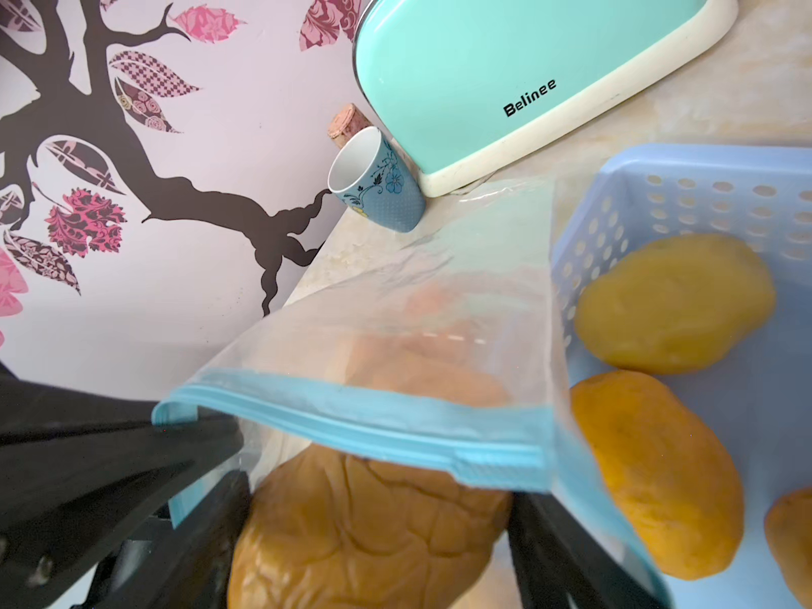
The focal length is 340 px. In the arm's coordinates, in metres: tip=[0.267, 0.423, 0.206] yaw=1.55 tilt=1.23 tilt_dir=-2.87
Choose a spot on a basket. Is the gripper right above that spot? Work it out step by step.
Basket: at (709, 197)
Spot straight below the gripper: (379, 487)
Offset right in the picture ≈ 0.129 m
Offset up in the picture ≈ 0.131 m
Picture right, in the arm's axes = (cos(yaw), sin(yaw)) = (cos(1.55), sin(1.55)) = (0.021, 1.000)
Picture up, in the arm's axes = (-sin(yaw), cos(yaw)) = (-1.000, 0.021)
Move = offset right × picture right + offset up × picture up = 0.129 × (0.021, 1.000) + 0.131 × (-1.000, 0.021) = (-0.128, 0.132) m
New position = tip + move = (0.267, 0.423) + (-0.128, 0.132) = (0.139, 0.555) m
Distance to move = √((-0.128)² + 0.132²) = 0.184 m
Lined up (within 0.02 m)? 0.184 ≥ 0.02, so no
